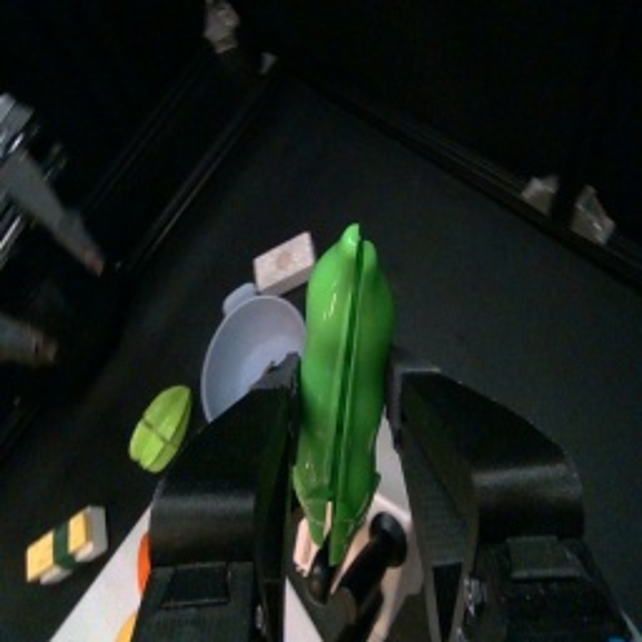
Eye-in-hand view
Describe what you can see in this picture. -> A robot gripper holds a shiny toy-like item above a dark surface with a small bowl, a pale block and other toy-like items scattered around.
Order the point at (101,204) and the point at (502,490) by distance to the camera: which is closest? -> point at (502,490)
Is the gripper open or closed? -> Closed around a green object
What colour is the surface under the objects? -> The surface is black or very dark grey.
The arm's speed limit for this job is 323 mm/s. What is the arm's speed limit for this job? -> The arm's speed limit is 323 mm/s.
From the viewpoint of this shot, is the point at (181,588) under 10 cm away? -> yes
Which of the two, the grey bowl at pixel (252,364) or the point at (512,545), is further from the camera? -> grey bowl at pixel (252,364)
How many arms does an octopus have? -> An octopus has eight arms.
